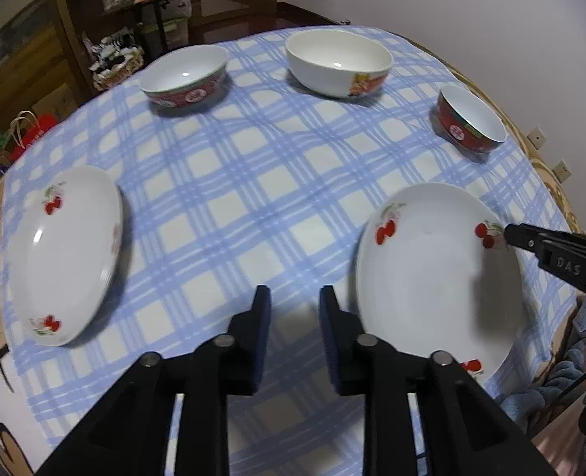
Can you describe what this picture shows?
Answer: Black robot gripper fingers reach over a table with a blue and white checked cloth, set with white dishes decorated with red cherries.
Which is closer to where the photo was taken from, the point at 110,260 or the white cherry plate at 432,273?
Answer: The point at 110,260
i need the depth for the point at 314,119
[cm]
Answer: About 25.1 cm
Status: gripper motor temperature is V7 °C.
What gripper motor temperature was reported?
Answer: The reported gripper motor temperature is V7 °C.
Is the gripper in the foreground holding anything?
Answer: No, nothing.
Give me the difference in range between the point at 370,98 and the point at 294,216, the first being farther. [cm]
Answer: About 7.1 cm
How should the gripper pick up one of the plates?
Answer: Grip it gently by the rim and keep it level so that it doesn't slip or chip.
